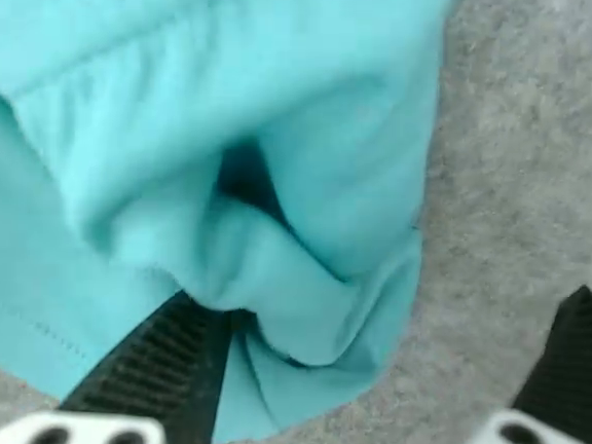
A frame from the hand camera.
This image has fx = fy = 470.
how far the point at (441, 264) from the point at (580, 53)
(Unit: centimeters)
6.9 centimeters

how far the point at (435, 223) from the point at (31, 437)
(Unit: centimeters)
11.4 centimeters

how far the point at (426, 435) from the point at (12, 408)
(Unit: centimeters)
15.6 centimeters

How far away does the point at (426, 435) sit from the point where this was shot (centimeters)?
18.4 centimeters

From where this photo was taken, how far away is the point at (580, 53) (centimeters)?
12.2 centimeters

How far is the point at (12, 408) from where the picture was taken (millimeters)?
174 millimeters

